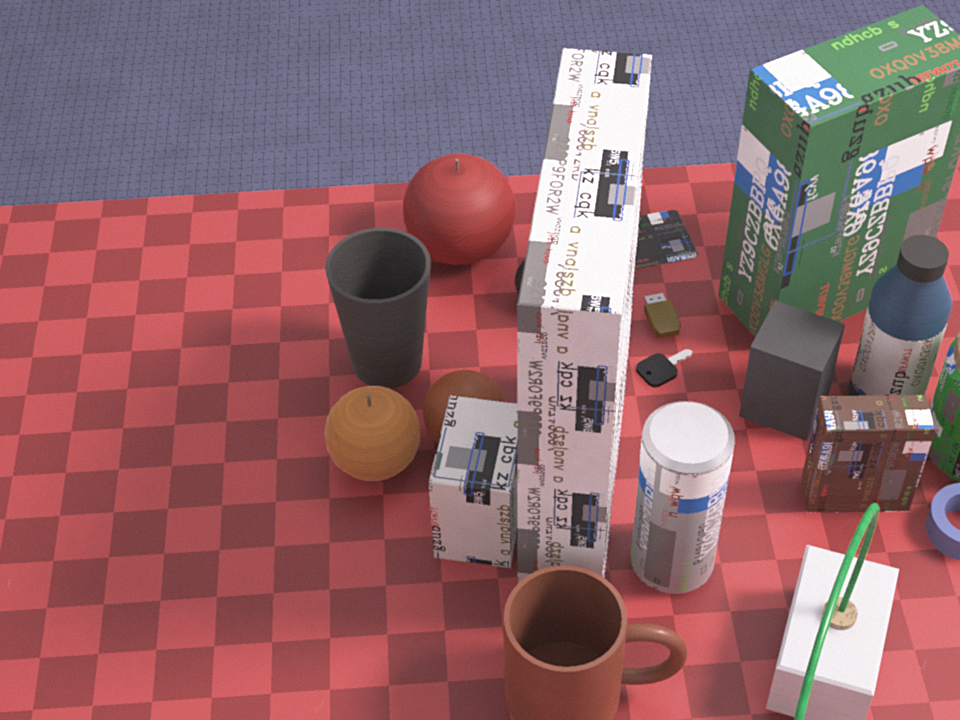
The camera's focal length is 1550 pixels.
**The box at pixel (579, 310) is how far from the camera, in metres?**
It's 0.743 m away.

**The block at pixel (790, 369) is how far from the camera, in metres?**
It's 1.012 m away.

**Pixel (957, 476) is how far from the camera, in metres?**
It's 1.019 m away.

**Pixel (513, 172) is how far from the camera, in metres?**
It's 2.415 m away.

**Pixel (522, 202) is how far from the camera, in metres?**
It's 1.215 m away.

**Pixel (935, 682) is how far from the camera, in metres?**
It's 0.932 m away.

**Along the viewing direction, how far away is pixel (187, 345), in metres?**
It's roughly 1.123 m from the lens.

